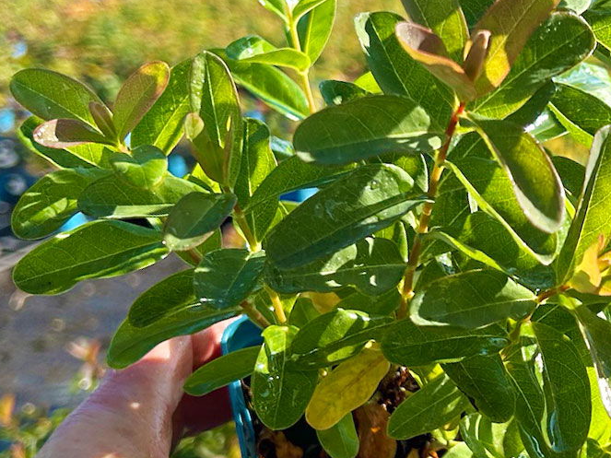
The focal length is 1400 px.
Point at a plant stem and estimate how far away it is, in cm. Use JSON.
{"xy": [427, 211], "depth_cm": 37.9}
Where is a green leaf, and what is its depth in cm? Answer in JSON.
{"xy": [342, 214], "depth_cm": 34.7}
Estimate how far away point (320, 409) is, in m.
0.396
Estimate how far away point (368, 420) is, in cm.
45.0
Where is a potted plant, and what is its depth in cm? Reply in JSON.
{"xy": [469, 211], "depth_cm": 37.5}
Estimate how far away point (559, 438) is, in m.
0.357
